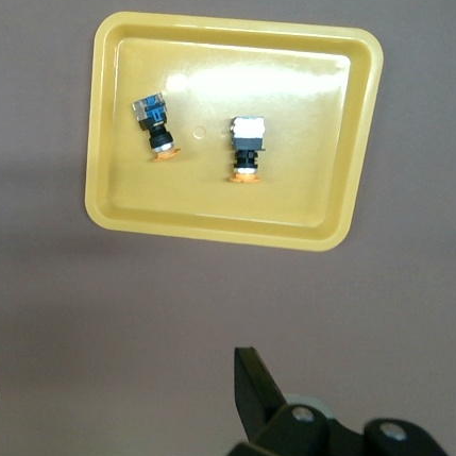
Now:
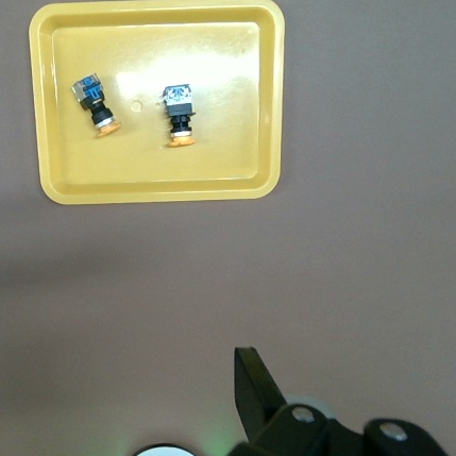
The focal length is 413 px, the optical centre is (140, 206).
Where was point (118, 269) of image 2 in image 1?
[154, 303]
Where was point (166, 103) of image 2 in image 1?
[233, 134]
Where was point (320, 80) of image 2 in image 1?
[412, 129]
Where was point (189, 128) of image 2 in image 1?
[255, 165]
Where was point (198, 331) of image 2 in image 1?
[230, 380]
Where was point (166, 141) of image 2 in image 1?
[227, 175]
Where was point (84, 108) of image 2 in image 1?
[142, 128]
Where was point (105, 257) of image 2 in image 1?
[142, 288]
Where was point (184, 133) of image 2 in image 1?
[249, 170]
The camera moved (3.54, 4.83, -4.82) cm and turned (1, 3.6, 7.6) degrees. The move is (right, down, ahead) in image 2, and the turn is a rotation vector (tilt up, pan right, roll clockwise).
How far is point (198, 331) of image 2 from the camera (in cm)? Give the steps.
Match in image 1: (230, 380)
Lens distortion: small
With the camera's turn undone = (230, 380) rotated by (-1, -3.6, -7.6) degrees = (226, 374)
Shift in y = 374 - 331 = 43 px
Pixels from centre = 374 - 206 = 168 px
Depth = (focal length * move down - pixels from centre * move ahead) / shift = (413 * 4.83 - 168 * (-4.82)) / 43 = (1994.79 - (-809.76)) / 43 = 2804.55 / 43 = 65.2 cm
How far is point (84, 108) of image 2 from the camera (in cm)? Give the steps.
Match in image 1: (142, 128)
Lens distortion: small
With the camera's turn undone = (142, 128) rotated by (-1, -3.6, -7.6) degrees = (106, 137)
Shift in y = 137 - 108 = 29 px
Pixels from centre = 137 - 206 = -69 px
Depth = (focal length * move down - pixels from centre * move ahead) / shift = (413 * 4.83 - (-69) * (-4.82)) / 29 = (1994.79 - 332.58) / 29 = 1662.21 / 29 = 57.3 cm
